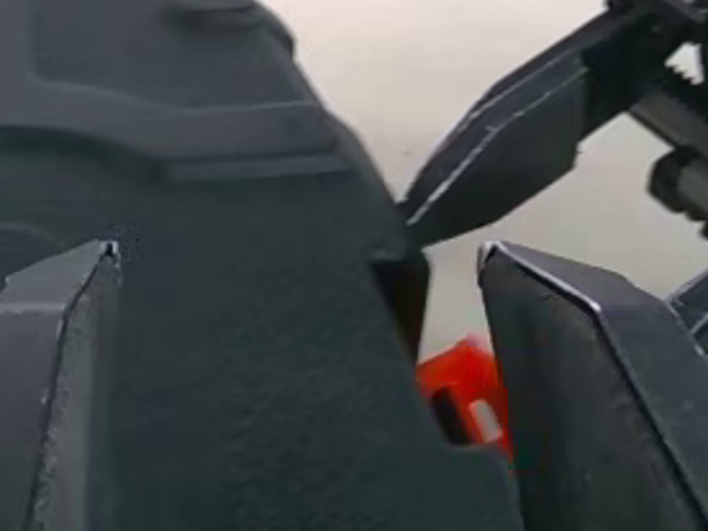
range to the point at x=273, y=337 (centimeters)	15.1
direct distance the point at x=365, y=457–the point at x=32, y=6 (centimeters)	12.1
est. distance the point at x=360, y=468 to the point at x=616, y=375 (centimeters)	6.6
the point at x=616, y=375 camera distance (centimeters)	7.6
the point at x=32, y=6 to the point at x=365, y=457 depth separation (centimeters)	6.3
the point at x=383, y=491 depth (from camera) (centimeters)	13.4
